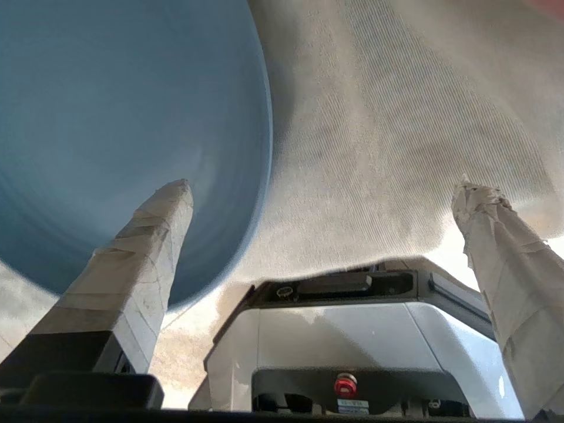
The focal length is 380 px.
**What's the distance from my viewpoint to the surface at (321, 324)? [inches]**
About 18.2 in

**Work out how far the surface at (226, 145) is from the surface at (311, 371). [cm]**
About 41.8 cm

